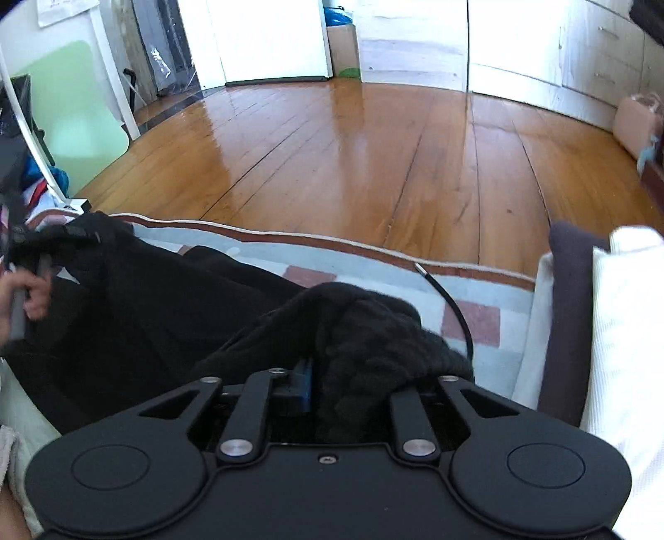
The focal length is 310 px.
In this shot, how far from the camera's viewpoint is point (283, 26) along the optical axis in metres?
1.15

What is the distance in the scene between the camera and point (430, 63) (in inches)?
40.26

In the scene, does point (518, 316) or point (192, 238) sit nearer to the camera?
point (518, 316)

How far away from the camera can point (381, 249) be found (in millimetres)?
387

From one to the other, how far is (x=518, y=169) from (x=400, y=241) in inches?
14.41

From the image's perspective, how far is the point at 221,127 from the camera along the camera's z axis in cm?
94.2

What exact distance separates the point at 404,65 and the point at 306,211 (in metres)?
1.11

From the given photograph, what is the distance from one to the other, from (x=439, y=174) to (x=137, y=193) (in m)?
0.71

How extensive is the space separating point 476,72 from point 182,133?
1.23m

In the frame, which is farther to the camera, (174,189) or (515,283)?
(174,189)

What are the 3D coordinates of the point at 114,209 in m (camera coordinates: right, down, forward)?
(-0.528, -0.204, 0.652)

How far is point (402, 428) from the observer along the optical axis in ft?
0.21

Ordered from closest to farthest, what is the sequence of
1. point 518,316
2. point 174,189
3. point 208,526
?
point 208,526, point 518,316, point 174,189

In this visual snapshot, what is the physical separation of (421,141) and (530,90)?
87.3 centimetres

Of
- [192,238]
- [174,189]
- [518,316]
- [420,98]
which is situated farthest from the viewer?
[420,98]

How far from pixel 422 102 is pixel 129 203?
3.090 ft

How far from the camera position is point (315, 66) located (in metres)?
1.26

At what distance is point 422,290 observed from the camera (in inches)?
12.78

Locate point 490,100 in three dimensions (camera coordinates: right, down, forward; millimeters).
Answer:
(644, -723, 909)

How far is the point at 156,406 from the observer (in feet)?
0.23

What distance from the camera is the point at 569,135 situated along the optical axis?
0.67 metres

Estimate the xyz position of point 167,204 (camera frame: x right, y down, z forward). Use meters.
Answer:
(-0.328, -0.180, 0.591)

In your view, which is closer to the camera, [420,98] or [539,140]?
[539,140]
